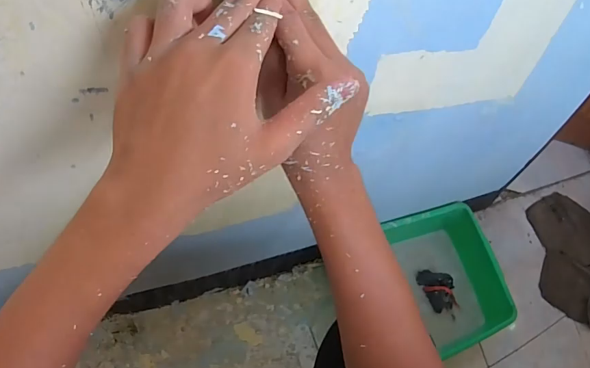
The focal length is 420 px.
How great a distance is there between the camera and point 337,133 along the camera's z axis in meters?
0.317

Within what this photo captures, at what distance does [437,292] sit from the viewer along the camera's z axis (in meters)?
0.919

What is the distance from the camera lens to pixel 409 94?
0.506 m

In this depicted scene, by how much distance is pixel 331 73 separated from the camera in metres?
0.281

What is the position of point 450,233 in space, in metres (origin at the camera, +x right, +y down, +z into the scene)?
(0.404, 0.117, 1.031)

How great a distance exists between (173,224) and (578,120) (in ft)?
5.762

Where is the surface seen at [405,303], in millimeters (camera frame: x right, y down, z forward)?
(94, 95, 331)

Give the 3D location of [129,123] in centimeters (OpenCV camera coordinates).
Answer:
(-9.4, -3.7, 22.8)

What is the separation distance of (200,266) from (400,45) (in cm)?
52.4

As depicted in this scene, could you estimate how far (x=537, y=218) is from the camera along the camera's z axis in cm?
123.6

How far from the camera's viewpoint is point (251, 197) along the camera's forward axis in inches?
24.12

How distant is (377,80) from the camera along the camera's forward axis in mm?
453

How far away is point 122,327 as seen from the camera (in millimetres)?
747

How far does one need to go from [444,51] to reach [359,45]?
127 millimetres

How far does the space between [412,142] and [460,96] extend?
104 mm

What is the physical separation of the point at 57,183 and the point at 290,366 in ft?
1.997

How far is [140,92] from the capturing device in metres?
0.225
